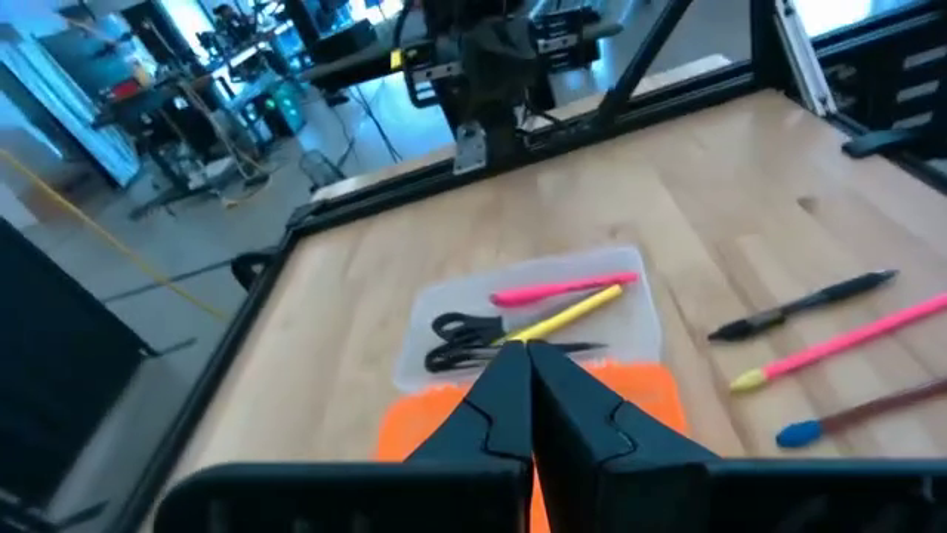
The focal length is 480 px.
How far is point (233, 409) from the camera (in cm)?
51.6
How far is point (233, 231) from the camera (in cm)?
334.9
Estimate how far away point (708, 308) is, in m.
0.399
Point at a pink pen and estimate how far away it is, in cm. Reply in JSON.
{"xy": [518, 296], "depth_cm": 47.1}
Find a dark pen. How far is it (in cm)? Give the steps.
Pixel: (745, 327)
Edge pixels: (711, 340), (897, 271)
Span in pixels = sqrt((897 - 711)**2 + (340 - 271)**2) = 198 px
Physical span ~ 14.6 cm
Depth = focal length * physical span / span in pixels = 480 * 14.6 / 198 = 35.4 cm
